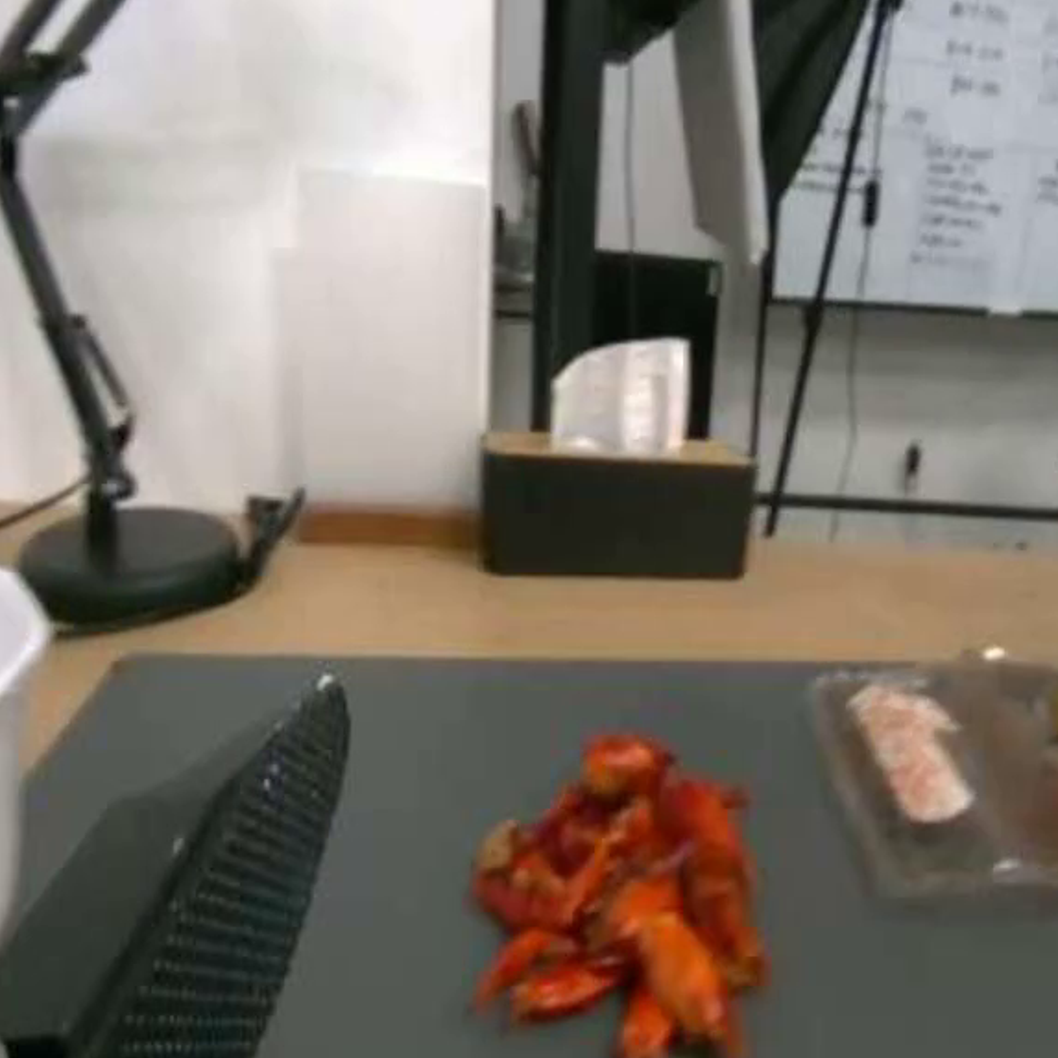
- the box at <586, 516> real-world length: 22.5 cm
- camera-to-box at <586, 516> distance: 73.7 cm
